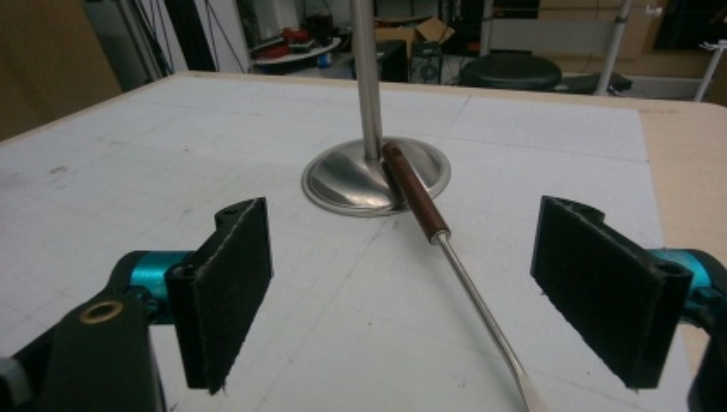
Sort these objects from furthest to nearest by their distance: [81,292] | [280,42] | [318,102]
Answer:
[280,42] → [318,102] → [81,292]

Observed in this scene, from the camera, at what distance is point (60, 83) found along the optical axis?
1.701 metres

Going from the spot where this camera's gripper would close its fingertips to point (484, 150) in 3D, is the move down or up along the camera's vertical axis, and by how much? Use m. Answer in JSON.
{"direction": "up", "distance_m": 0.064}

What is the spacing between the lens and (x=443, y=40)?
2.771 m

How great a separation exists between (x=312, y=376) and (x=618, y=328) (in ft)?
0.561

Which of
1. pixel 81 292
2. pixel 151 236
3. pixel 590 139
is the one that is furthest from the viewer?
pixel 590 139

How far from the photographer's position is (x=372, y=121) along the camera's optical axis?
1.104 ft

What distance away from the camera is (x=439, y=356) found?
210mm

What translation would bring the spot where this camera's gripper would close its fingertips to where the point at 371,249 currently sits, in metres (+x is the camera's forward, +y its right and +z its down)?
(0.173, -0.003, 0.027)

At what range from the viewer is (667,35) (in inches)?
77.89

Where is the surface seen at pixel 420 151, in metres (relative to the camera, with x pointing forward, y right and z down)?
(0.384, 0.059, -0.055)

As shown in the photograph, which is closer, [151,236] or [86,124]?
[151,236]

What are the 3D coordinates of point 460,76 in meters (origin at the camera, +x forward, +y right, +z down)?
(1.257, 0.328, -0.436)

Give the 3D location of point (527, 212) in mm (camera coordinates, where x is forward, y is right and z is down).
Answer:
(303, 133, 5)

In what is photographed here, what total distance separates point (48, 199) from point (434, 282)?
41.8 cm

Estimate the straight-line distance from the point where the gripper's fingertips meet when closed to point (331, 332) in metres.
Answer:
0.139

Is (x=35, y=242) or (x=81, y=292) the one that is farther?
(x=35, y=242)

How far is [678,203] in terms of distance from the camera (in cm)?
29.8

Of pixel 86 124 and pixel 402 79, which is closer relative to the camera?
pixel 86 124

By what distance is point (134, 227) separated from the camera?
341mm

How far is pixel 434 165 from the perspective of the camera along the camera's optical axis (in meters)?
0.365

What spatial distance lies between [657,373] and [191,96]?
704mm

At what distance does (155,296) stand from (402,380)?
0.530ft

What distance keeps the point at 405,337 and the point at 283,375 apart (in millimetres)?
73

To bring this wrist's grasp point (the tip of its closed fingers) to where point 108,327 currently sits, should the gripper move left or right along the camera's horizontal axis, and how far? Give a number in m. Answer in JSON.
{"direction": "left", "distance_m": 0.048}

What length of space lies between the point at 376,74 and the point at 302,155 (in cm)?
14.3

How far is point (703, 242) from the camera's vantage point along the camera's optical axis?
261mm
